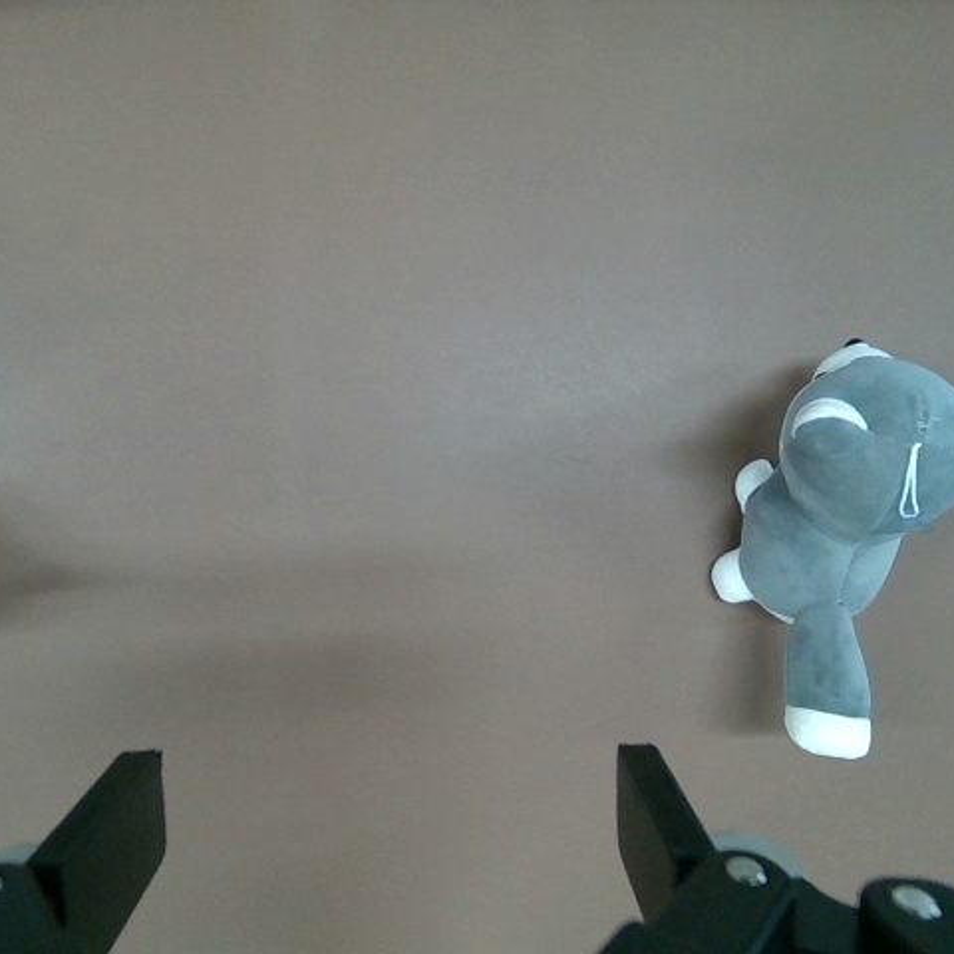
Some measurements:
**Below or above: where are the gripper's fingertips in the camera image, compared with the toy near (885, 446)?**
In the camera image, the gripper's fingertips are below the toy near (885, 446).

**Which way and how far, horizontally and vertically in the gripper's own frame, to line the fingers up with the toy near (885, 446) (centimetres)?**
Go 27.5 cm to the right and 4.6 cm up.

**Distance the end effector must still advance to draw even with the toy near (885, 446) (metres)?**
0.291 m or so.

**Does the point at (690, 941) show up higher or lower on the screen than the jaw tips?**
In the picture, the point at (690, 941) appears lower than the jaw tips.

